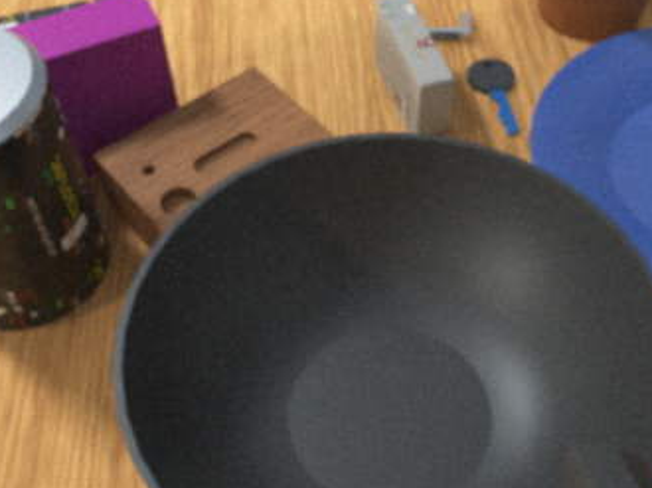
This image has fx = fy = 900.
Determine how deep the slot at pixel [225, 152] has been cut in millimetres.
4
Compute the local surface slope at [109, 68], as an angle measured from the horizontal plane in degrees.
90
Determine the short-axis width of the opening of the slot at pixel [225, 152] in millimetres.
11
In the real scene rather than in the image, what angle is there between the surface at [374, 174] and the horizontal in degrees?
64
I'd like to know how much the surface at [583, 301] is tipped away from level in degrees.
57
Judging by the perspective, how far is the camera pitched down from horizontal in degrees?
52
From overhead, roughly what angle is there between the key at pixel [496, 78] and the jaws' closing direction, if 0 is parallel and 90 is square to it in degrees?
90
